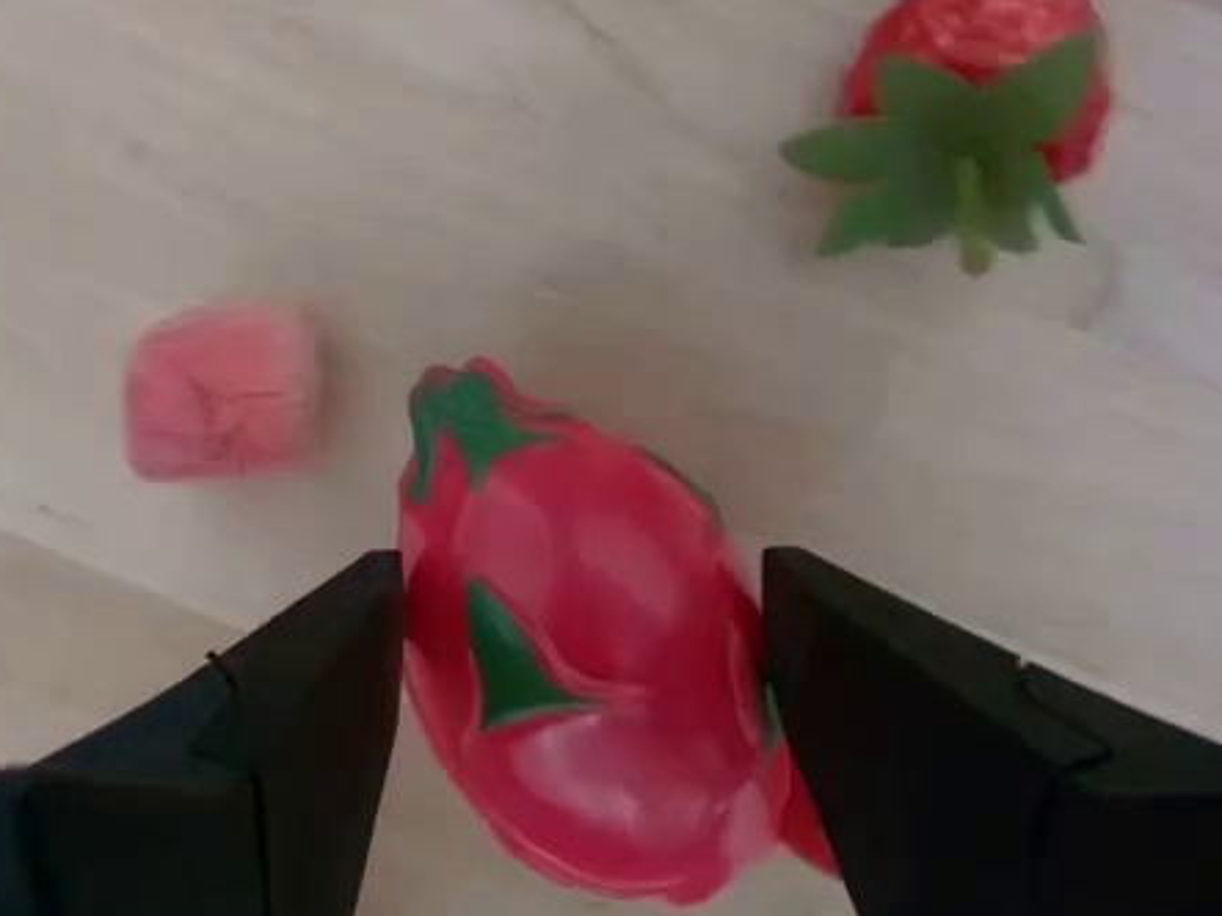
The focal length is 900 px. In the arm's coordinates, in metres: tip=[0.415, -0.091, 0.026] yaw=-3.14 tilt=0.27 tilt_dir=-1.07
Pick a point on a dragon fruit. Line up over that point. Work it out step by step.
Dragon fruit: pixel (434, 619)
Going straight down, the gripper lands at: (581, 585)
Error right in the image ≈ -0.016 m
Error up in the image ≈ -0.002 m
Image right, in the arm's axes = (cos(yaw), sin(yaw)) = (cos(-3.14), sin(-3.14)) = (-1.000, -0.002)
Image up, in the arm's axes = (-sin(yaw), cos(yaw)) = (0.002, -1.000)
Move = error right × image right + error up × image up = -0.016 × (-1.000, -0.002) + (-0.002) × (0.002, -1.000) = (0.016, 0.002) m
New position = tip + move = (0.415, -0.091) + (0.016, 0.002) = (0.431, -0.089) m
Length of the move = √(0.016² + 0.002²) = 0.016 m
Lined up already (within 0.02 m)? 0.016 < 0.02, so yes
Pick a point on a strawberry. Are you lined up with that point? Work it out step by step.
Strawberry: pixel (966, 84)
Going straight down, the gripper lands at: (581, 585)
Error right in the image ≈ 0.043 m
Error up in the image ≈ 0.059 m
Image right, in the arm's axes = (cos(yaw), sin(yaw)) = (cos(-3.14), sin(-3.14)) = (-1.000, -0.002)
Image up, in the arm's axes = (-sin(yaw), cos(yaw)) = (0.002, -1.000)
Move = error right × image right + error up × image up = 0.043 × (-1.000, -0.002) + 0.059 × (0.002, -1.000) = (-0.043, -0.059) m
New position = tip + move = (0.415, -0.091) + (-0.043, -0.059) = (0.372, -0.150) m
Length of the move = √((-0.043)² + (-0.059)²) = 0.073 m
Lined up (within 0.02 m)? 0.073 ≥ 0.02, so no
